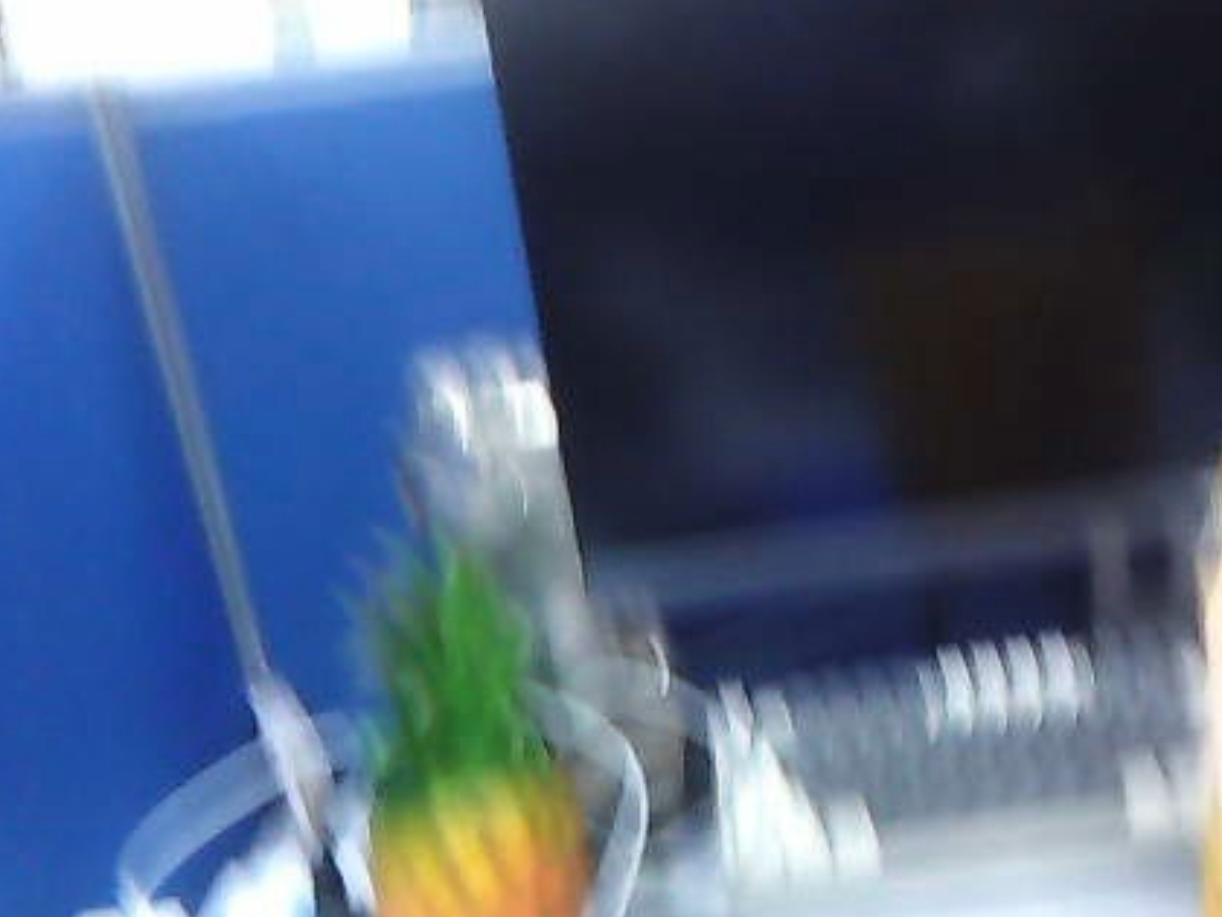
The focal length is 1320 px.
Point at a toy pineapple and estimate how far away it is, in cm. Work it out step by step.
Pixel: (478, 828)
Edge pixels: (376, 789), (567, 777)
Span in pixels = sqrt((567 - 376)^2 + (789 - 777)^2) = 191 px
Real span: about 8.5 cm
Depth = focal length * real span / span in pixels = 1320 * 8.5 / 191 = 58.7 cm
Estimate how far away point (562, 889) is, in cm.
59.0
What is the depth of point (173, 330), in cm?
72.3
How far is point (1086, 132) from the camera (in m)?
0.57
